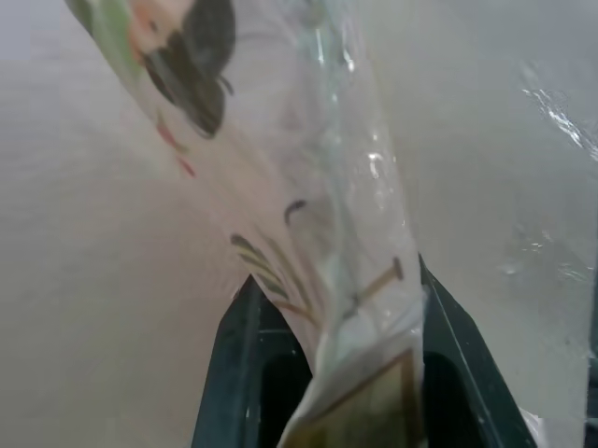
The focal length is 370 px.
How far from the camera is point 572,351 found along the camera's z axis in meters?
0.178

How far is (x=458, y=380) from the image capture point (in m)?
0.059

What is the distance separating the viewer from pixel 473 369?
0.060m

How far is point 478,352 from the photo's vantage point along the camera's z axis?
0.062 meters

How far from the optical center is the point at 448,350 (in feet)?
0.203

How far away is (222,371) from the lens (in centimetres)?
6.0

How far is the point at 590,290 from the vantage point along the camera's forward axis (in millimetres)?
203

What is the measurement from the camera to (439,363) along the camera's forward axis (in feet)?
0.203

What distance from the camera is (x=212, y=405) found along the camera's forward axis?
57 mm
